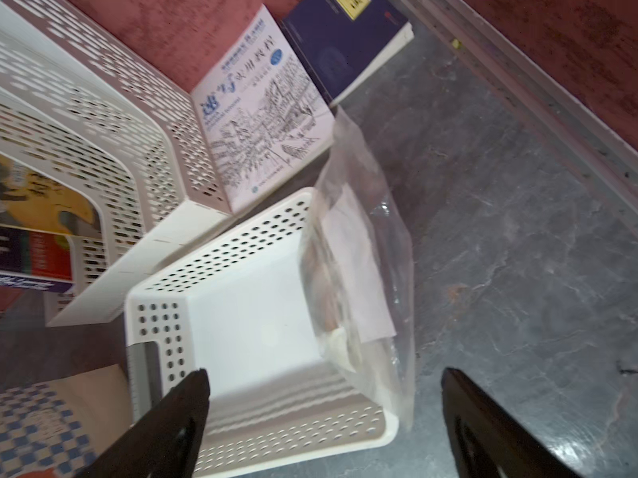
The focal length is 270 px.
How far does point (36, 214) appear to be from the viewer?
1.185 ft

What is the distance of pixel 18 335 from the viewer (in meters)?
0.632

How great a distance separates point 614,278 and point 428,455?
8.42 inches

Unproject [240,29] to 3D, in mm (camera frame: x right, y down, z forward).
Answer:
(-129, -319, 432)

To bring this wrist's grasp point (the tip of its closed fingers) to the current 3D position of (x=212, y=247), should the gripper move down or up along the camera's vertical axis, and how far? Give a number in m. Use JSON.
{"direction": "up", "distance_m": 0.040}

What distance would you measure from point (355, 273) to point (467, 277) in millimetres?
142

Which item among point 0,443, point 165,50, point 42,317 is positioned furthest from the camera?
point 42,317

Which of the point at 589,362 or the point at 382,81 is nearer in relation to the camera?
the point at 589,362

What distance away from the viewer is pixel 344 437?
8.63 inches

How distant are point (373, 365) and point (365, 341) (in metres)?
0.015

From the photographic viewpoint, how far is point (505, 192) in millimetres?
261

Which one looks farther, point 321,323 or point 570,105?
point 570,105

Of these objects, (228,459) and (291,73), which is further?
(291,73)

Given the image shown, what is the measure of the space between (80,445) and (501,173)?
1.721ft

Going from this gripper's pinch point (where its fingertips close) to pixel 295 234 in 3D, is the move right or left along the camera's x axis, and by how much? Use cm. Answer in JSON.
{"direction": "left", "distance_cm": 3.1}

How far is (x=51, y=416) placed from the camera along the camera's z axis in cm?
31.7

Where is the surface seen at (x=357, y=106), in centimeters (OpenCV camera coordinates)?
(5.0, -16.0, 34.5)

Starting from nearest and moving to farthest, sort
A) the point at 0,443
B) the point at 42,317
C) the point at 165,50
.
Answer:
the point at 0,443
the point at 165,50
the point at 42,317

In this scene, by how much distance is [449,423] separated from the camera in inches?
3.56

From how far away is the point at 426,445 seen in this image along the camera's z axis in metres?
0.257

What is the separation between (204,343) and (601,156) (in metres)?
0.501

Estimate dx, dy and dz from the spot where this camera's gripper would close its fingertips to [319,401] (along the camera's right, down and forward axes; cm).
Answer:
(0.0, 12.1, 20.9)

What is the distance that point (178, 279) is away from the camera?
0.358 metres

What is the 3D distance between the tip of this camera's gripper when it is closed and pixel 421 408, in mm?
220

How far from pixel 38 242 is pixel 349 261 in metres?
0.487

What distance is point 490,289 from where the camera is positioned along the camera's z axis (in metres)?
0.254

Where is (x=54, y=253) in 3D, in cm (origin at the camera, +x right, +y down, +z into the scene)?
(-40.6, 2.0, 41.4)
